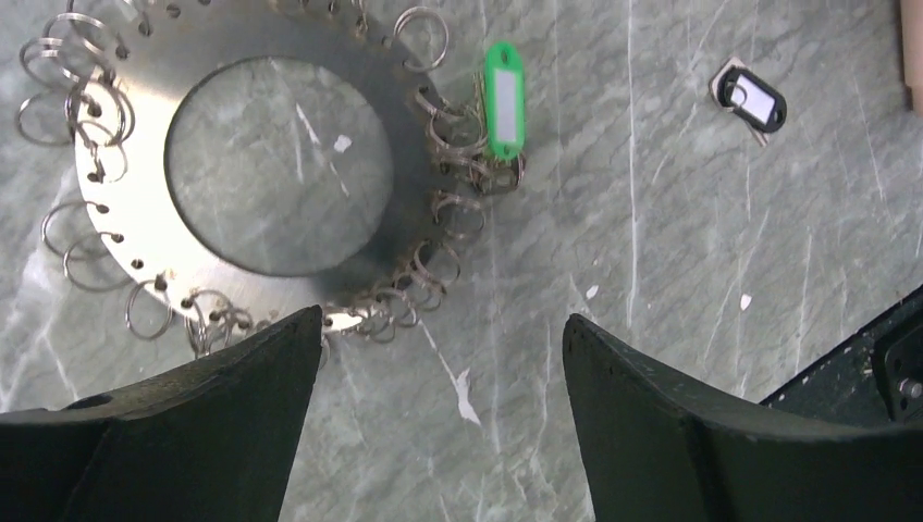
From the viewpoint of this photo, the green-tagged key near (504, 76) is 0.20 metres away.
